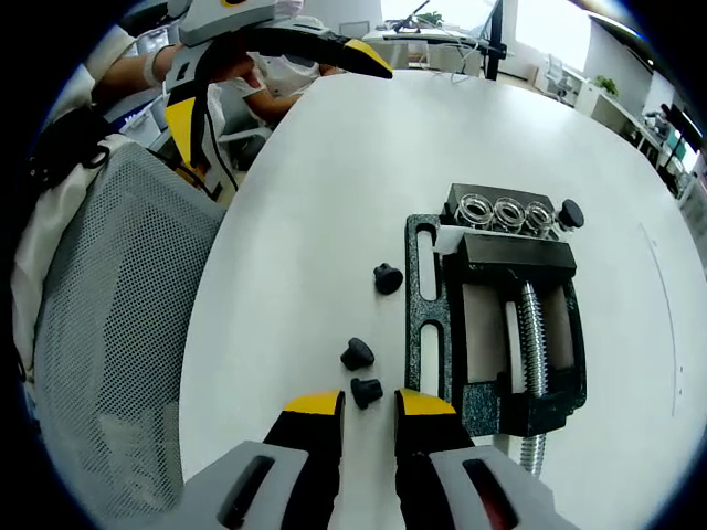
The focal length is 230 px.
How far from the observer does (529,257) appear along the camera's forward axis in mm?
106

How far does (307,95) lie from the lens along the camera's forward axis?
0.346 metres

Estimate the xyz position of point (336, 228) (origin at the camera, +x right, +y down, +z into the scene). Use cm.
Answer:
(-2.3, -4.1, 18.2)

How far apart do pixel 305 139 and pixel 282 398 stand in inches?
11.23

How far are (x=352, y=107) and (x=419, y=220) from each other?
0.254 metres

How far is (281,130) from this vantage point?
280 mm

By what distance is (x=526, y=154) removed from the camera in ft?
0.691

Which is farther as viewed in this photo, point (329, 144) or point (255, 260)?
point (329, 144)

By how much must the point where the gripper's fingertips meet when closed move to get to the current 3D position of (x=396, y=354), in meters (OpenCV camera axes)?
(0.015, -0.015, 0.011)

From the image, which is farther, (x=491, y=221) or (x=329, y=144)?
(x=329, y=144)

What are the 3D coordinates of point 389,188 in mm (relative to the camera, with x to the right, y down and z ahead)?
(21, -81, 196)

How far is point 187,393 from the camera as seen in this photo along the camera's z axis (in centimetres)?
13.4

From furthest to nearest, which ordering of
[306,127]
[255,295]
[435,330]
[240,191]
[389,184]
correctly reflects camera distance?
[306,127], [240,191], [389,184], [255,295], [435,330]

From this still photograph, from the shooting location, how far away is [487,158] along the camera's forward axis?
20.7cm

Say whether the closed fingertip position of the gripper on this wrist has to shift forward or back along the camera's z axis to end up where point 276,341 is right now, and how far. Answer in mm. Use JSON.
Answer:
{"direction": "forward", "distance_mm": 22}

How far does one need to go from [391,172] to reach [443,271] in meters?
0.114

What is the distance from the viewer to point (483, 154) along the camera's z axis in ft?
0.692

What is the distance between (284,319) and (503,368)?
0.141 metres

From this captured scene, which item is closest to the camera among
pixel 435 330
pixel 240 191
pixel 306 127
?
pixel 435 330

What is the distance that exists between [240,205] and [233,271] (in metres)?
0.081

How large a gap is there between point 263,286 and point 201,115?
13.2 centimetres

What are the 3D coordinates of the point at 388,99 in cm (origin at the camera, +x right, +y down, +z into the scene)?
(3.6, -28.7, 29.2)

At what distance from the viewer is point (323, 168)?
0.220 m

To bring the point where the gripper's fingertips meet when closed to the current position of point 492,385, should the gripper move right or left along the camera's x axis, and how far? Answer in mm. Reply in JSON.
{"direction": "right", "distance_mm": 62}

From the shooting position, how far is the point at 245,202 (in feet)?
0.700

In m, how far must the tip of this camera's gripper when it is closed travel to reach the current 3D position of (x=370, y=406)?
0.015

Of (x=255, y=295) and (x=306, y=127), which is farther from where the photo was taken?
(x=306, y=127)
